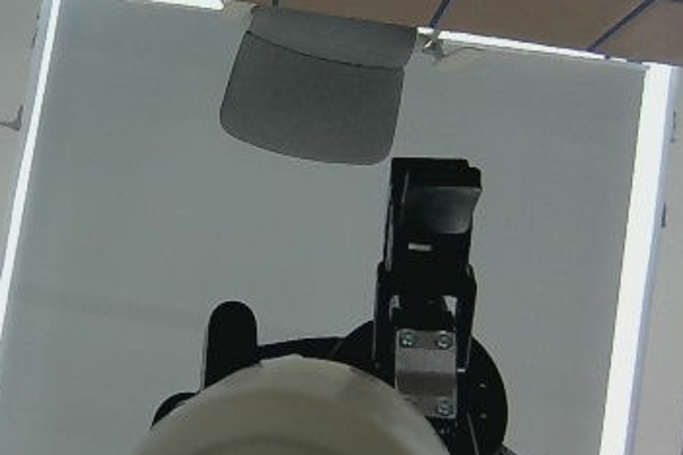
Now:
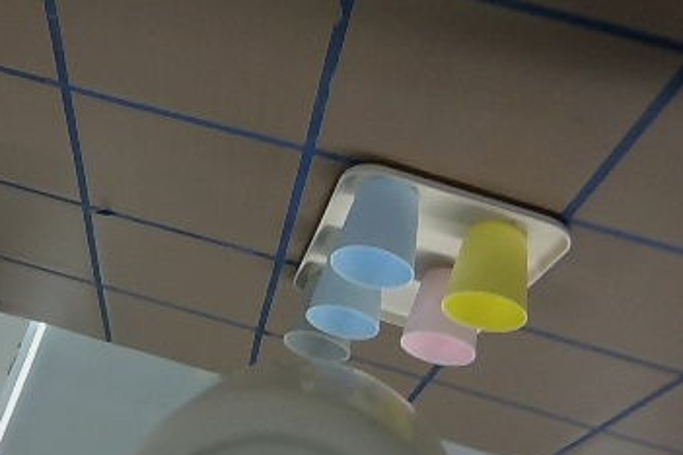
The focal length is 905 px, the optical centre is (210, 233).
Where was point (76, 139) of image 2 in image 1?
out of view
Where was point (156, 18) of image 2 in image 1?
out of view
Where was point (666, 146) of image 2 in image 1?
out of view
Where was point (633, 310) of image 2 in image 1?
out of view
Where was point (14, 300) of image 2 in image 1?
out of view
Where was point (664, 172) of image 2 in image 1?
out of view
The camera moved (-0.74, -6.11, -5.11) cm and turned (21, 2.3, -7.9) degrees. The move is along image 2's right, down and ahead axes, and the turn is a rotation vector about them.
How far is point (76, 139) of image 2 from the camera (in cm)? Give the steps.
Same point in image 1: out of view, so can't triangulate
Depth ≈ 94.2 cm
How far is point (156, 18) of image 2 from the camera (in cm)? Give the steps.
Same point in image 1: out of view, so can't triangulate
Depth ≈ 73.6 cm
